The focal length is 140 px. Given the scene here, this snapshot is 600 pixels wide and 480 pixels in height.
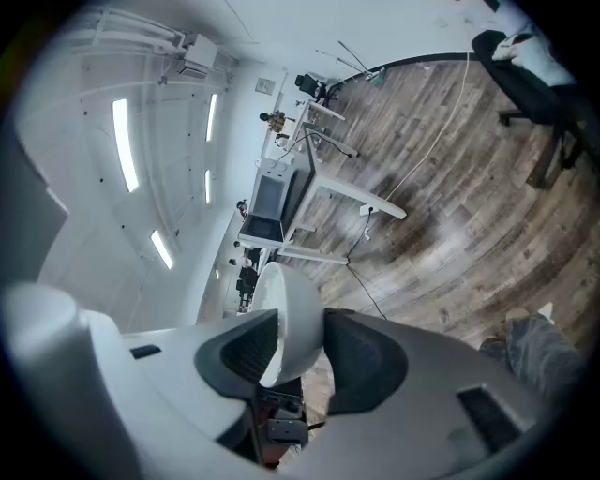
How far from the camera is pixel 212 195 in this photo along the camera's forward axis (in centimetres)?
496.1

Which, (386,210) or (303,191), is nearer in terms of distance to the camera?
(303,191)

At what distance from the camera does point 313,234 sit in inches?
91.79

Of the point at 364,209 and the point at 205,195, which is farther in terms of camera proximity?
the point at 205,195

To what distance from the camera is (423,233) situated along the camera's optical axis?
0.72 metres

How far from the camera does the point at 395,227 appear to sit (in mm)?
937

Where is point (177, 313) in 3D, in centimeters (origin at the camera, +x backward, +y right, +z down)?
(-285.9, -339.3, 207.3)

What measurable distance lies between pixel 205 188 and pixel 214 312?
3948 mm

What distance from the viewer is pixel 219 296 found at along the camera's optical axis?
3967 mm

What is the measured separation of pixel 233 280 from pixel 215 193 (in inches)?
136.09

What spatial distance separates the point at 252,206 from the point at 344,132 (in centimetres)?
205.4

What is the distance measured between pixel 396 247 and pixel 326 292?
3.272ft

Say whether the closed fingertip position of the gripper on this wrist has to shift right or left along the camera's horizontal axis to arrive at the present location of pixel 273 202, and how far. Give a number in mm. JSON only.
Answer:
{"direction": "left", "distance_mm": 200}

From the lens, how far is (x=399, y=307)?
0.77 m

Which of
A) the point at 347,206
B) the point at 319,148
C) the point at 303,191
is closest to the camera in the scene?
the point at 303,191

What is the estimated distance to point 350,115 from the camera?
5.979 feet

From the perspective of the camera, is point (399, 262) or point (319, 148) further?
point (319, 148)

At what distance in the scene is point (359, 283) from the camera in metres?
1.17

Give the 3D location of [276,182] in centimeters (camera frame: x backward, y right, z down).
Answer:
(-96.5, -18.2, -40.0)

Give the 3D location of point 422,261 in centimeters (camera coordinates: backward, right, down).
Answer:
(-69.8, 73.2, 14.0)

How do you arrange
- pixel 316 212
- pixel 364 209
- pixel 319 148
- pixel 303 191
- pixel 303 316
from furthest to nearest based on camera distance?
1. pixel 319 148
2. pixel 316 212
3. pixel 364 209
4. pixel 303 191
5. pixel 303 316

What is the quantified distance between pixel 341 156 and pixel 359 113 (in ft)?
2.33

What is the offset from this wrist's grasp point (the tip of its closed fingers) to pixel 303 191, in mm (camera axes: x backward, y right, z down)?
(-569, 16, -282)

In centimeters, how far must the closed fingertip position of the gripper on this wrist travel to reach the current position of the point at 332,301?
156.0

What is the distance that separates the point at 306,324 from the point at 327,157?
2.81 metres

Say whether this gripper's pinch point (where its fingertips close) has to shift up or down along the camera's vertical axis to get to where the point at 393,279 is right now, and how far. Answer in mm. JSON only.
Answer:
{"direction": "down", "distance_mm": 241}

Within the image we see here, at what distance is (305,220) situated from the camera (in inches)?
112.81
